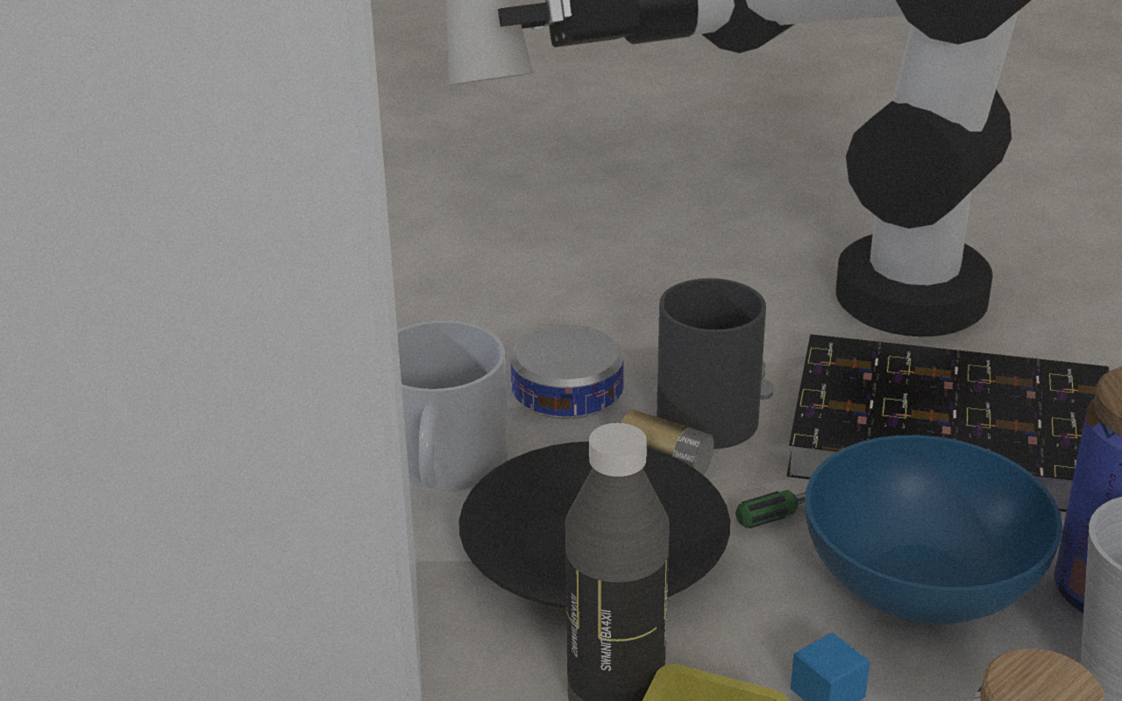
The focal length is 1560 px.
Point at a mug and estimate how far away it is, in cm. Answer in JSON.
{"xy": [711, 361], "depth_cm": 107.8}
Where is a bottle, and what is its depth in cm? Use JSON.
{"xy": [615, 573], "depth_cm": 82.8}
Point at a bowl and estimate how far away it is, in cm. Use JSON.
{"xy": [931, 527], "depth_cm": 102.6}
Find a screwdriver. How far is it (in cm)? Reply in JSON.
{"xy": [768, 508], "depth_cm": 103.5}
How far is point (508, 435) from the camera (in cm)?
113.5
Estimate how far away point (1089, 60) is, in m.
1.734
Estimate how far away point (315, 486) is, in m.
0.781
